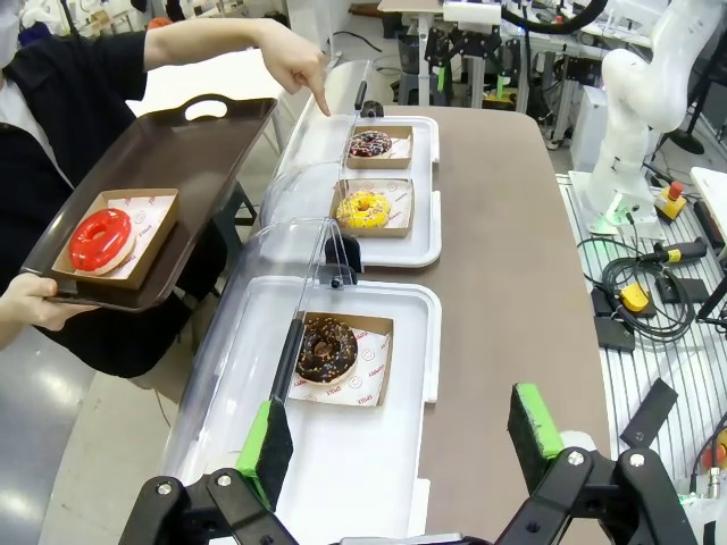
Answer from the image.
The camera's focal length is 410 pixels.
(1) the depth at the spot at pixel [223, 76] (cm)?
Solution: Estimated at 125.2 centimeters.
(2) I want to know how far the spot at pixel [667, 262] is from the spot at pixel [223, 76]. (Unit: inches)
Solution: Best guess: 56.6 inches.
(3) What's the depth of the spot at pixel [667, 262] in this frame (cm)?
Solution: Approximately 76.9 centimeters.
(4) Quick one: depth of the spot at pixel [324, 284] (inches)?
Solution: Maybe 24.1 inches.
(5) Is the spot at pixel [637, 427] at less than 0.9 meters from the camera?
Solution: Yep.
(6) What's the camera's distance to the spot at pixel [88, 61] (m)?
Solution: Around 0.473 meters.
